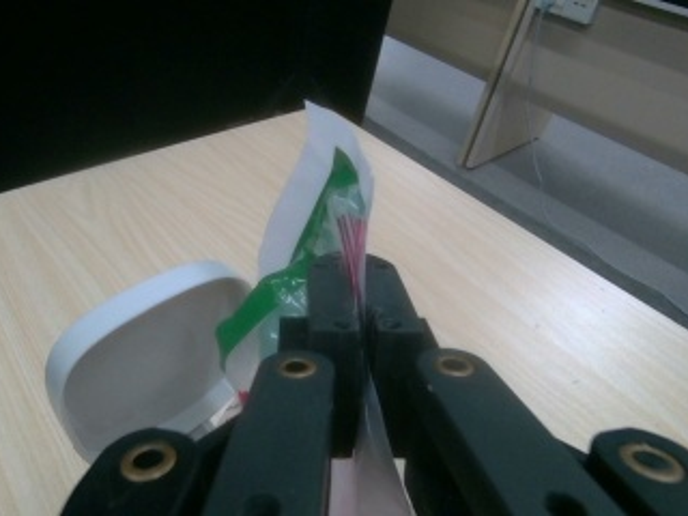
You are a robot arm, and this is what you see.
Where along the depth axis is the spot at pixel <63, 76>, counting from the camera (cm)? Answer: 73 cm
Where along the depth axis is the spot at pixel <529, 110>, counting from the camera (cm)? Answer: 192 cm
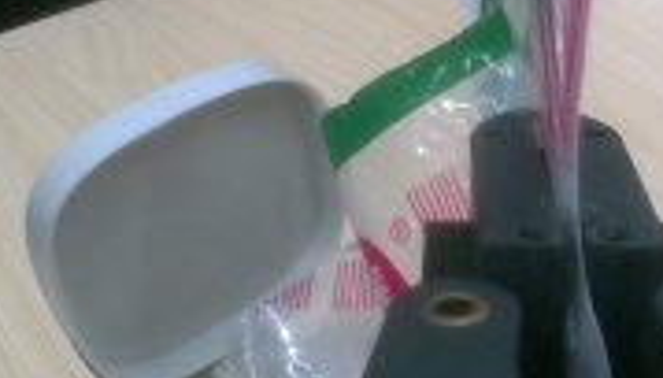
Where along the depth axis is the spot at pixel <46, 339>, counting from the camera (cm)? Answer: 36 cm
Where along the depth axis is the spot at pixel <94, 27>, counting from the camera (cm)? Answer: 52 cm
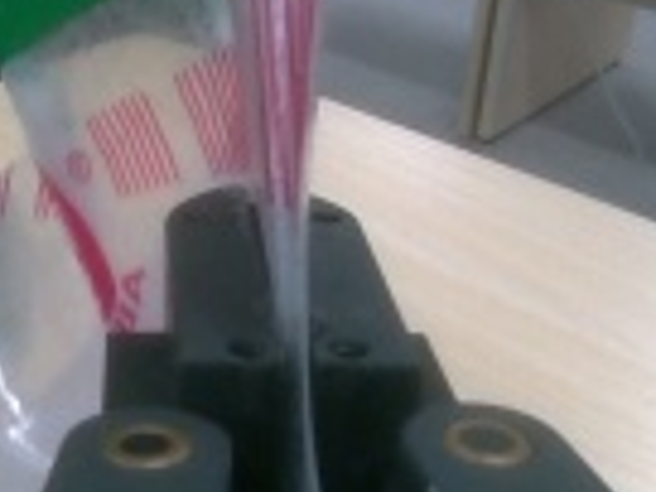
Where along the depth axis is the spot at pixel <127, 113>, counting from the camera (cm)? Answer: 15 cm
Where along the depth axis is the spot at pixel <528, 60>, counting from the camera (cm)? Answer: 204 cm
